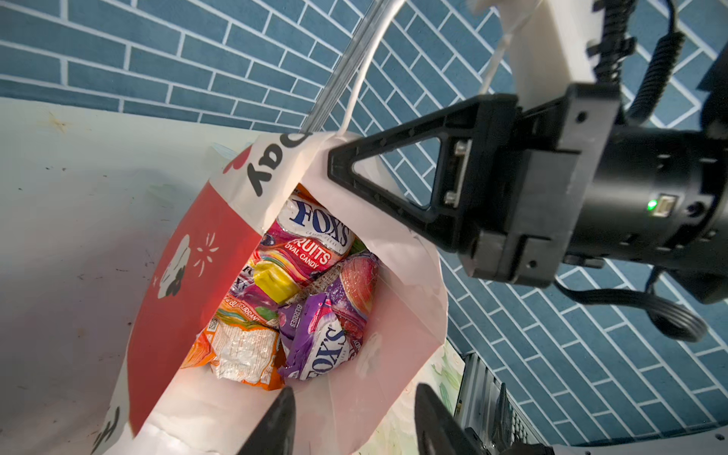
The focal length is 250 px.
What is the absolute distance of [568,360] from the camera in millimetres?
559

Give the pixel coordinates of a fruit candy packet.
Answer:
(315, 240)

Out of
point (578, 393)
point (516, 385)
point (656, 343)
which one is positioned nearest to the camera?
point (656, 343)

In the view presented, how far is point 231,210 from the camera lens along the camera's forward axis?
13.6cm

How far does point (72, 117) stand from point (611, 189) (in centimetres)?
55.2

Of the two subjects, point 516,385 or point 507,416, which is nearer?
point 507,416

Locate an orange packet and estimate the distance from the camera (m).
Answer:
(243, 355), 0.244 m

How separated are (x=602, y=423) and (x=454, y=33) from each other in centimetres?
83.9

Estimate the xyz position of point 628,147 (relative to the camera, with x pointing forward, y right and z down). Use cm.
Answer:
(10.1, 10.8, -3.7)

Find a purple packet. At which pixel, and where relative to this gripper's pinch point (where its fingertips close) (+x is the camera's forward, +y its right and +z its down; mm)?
[315,351], offset (131, -33, 33)

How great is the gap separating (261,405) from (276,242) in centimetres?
17.0

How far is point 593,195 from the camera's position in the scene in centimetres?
10.1

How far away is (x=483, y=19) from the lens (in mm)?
492

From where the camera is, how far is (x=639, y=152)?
0.100 meters

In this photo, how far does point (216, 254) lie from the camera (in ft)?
0.445

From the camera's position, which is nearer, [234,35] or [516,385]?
[234,35]

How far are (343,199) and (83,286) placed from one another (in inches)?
11.31

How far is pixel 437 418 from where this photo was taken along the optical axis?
0.229 ft

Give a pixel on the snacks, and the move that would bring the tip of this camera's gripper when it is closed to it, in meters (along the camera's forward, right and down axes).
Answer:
(283, 291), offset (0.134, -0.062, -0.015)

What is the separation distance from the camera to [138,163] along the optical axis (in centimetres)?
36.4

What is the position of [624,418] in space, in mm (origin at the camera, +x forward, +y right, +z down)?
(532, 568, 329)
